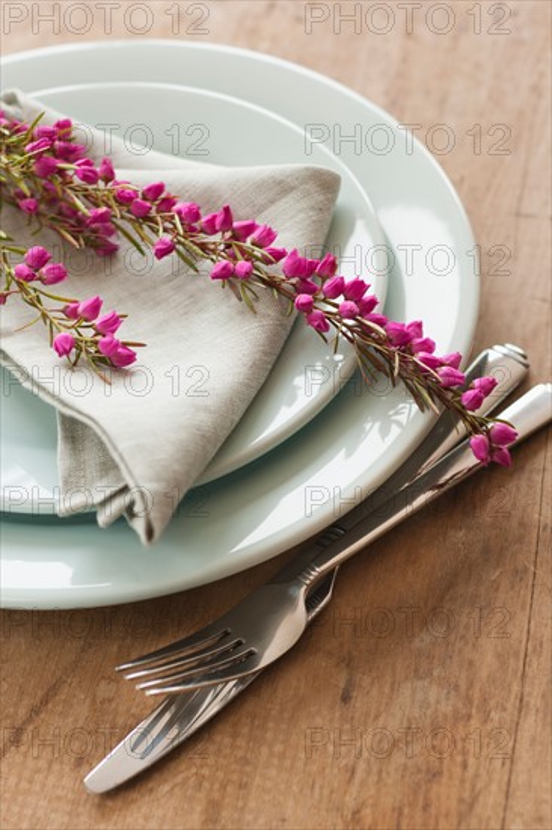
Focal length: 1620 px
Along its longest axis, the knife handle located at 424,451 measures 126 mm.
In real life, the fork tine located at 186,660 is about 41 mm long.
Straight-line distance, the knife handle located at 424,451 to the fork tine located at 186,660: 125 mm.
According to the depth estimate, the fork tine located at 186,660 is 550 mm from the camera.
